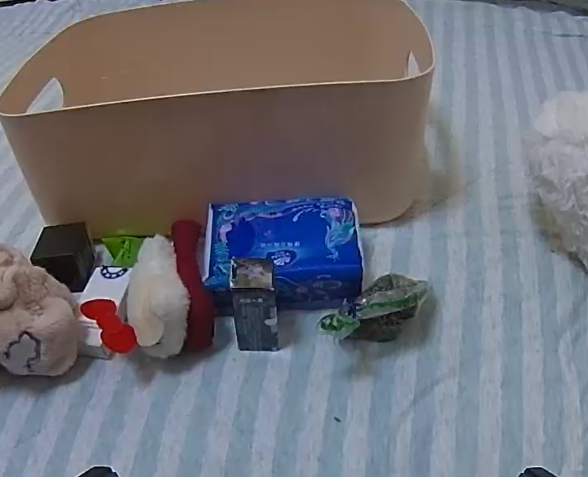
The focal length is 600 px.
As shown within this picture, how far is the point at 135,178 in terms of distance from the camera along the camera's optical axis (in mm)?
392

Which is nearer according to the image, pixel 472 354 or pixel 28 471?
pixel 28 471

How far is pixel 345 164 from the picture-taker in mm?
389

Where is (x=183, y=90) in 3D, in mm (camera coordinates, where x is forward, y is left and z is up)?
(562, 104, 141)

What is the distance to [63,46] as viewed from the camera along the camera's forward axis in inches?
19.45

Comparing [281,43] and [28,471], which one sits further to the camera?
[281,43]

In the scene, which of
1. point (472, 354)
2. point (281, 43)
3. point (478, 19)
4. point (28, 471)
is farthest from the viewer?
point (478, 19)

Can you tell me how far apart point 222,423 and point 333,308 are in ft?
0.335

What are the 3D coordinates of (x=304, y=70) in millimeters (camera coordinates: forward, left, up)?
(549, -8, 156)

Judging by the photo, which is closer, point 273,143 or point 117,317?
point 117,317

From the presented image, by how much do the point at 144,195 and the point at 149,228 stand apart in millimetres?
30

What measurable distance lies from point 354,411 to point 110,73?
15.63 inches

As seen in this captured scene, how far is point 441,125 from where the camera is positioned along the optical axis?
53.4 centimetres

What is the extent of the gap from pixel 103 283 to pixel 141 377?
0.237ft

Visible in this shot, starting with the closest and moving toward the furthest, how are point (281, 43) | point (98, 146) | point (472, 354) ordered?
point (472, 354)
point (98, 146)
point (281, 43)

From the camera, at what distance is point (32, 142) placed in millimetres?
375

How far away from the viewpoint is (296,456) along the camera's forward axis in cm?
30.2

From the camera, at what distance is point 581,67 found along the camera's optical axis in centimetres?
64.2

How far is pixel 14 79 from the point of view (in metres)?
0.418

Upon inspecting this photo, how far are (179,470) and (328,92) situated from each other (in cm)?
22.8

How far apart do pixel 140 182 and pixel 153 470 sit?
0.612ft

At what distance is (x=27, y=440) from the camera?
1.028 ft

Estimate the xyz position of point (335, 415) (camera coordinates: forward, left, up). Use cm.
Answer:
(31.8, -2.2, -9.5)
